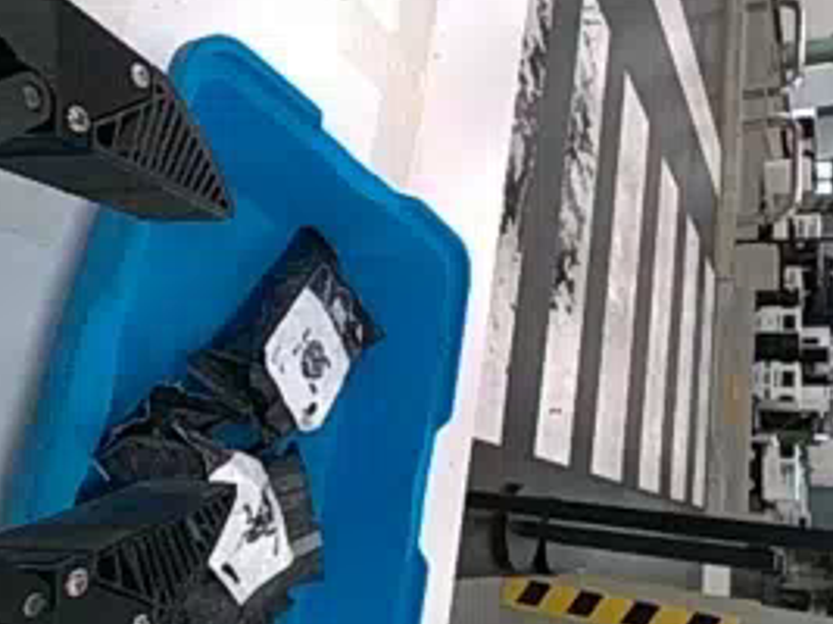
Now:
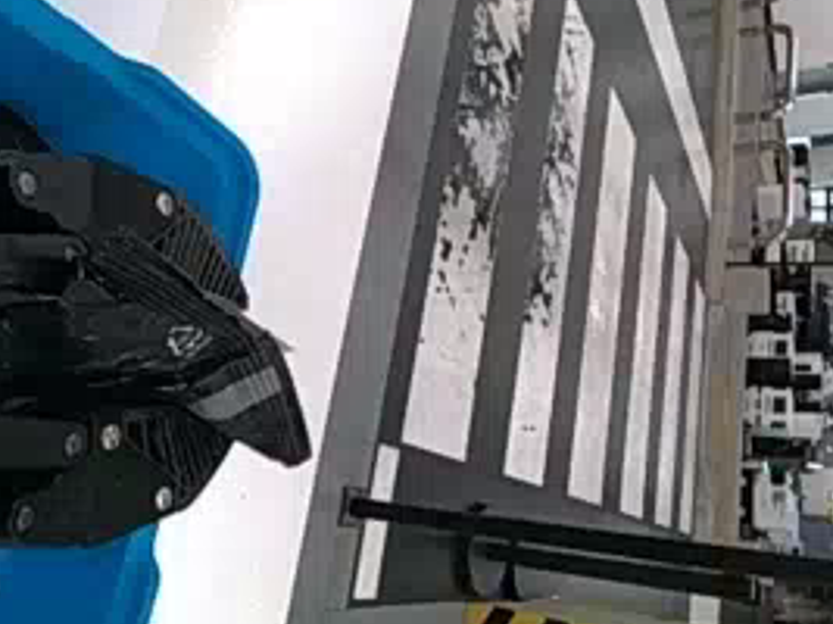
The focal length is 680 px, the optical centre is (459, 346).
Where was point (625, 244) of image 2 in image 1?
[640, 228]
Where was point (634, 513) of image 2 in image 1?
[651, 488]
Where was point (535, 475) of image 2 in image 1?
[562, 456]
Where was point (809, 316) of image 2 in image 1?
[816, 290]
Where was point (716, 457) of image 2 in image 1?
[726, 431]
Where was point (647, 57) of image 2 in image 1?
[658, 35]
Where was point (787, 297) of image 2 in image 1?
[795, 272]
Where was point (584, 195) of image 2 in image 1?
[603, 182]
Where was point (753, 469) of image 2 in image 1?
[762, 442]
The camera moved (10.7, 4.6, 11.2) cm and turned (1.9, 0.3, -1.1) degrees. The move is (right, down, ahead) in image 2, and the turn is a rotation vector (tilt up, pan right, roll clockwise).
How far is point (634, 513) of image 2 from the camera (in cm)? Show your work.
Same point in image 1: (651, 488)
Lens distortion: small
With the camera's turn undone = (651, 488) rotated by (-1.9, -0.3, 1.1) degrees = (646, 515)
Shift in x = 646 − 634 = 12 px
Pixels from centre = 646 − 459 = 187 px
Depth = (focal length × move right − pixels from centre × move ahead) ÷ shift = (680 × 10.7 − 187 × 11.2) ÷ 12 = (7276 − 2094.4) ÷ 12 = 5181.6 ÷ 12 = 431.8 cm
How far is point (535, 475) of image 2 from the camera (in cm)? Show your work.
Same point in image 1: (562, 456)
Lens distortion: small
With the camera's turn undone = (562, 456) rotated by (-1.9, -0.3, 1.1) degrees = (557, 481)
Shift in x = 557 − 535 = 22 px
Pixels from centre = 557 − 459 = 98 px
Depth = (focal length × move right − pixels from centre × move ahead) ÷ shift = (680 × 10.7 − 98 × 11.2) ÷ 22 = (7276 − 1097.6) ÷ 22 = 6178.4 ÷ 22 = 280.8 cm
